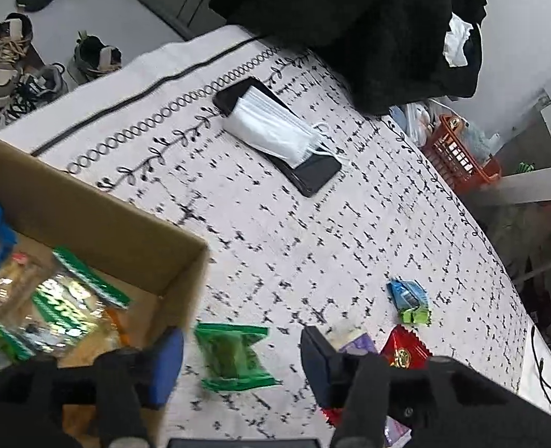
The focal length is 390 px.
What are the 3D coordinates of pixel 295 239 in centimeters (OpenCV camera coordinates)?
(1.9, 1.5, 37.2)

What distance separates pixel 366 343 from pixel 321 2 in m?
0.409

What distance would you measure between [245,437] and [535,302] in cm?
112.9

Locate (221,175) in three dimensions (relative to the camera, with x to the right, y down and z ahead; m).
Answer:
(-0.053, -0.047, 0.372)

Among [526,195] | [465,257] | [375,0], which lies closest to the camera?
[375,0]

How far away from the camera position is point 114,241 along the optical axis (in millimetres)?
225

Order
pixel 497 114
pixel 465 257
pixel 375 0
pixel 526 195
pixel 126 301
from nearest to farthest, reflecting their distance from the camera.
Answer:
1. pixel 126 301
2. pixel 375 0
3. pixel 465 257
4. pixel 526 195
5. pixel 497 114

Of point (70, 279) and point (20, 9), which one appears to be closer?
point (70, 279)

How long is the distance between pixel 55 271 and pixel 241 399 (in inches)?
6.67

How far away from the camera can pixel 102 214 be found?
20.8cm

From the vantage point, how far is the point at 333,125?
498 millimetres

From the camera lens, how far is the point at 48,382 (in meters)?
0.073

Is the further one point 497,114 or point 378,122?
point 497,114

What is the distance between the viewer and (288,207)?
0.392m

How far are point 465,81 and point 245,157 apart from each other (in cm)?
55.5

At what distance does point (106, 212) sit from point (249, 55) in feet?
1.144

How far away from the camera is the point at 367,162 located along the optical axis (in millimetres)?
505

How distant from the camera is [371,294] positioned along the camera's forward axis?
397 mm

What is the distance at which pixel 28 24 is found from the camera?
2.386ft

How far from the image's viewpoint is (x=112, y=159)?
0.309 metres

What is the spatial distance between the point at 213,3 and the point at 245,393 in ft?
2.535

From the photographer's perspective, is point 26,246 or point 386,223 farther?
point 386,223

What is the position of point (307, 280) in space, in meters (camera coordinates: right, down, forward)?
(0.031, 0.053, 0.365)
